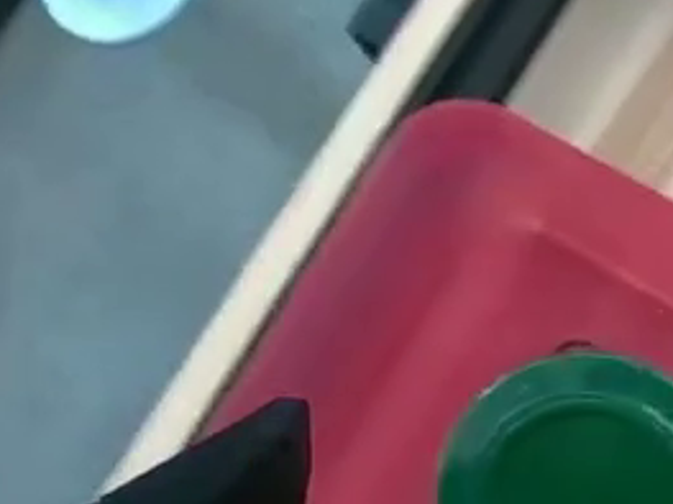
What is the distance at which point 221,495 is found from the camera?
0.079 meters

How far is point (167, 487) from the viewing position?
3.17 inches

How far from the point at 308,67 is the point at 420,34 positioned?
1031 millimetres

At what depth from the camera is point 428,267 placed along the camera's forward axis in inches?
9.11

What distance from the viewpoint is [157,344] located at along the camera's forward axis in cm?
125.5

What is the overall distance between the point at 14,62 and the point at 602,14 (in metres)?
1.373

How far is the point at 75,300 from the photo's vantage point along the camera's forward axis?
1.318m

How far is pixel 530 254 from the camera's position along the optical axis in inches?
9.10

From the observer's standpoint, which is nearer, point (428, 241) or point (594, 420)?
point (594, 420)

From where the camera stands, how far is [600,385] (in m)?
0.116

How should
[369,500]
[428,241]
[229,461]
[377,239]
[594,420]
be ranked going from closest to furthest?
[229,461] < [594,420] < [377,239] < [428,241] < [369,500]

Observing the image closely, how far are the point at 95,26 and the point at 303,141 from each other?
1.316 feet

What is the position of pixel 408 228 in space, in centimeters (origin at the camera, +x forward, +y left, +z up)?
(19.2, -1.7, 0.5)

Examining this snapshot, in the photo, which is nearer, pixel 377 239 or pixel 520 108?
pixel 377 239

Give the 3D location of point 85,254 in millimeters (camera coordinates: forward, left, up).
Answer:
(1327, 371, -5)

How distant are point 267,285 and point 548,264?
0.268 ft

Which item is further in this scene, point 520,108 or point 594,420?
point 520,108

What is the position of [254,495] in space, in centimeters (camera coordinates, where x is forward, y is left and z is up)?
(8.7, 0.8, -2.5)

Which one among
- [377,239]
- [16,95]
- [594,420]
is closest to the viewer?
[594,420]

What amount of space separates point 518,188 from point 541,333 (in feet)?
0.138

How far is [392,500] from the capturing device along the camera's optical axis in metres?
0.230

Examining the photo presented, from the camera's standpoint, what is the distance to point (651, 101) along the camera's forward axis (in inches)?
9.02

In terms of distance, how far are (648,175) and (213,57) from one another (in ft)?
3.794
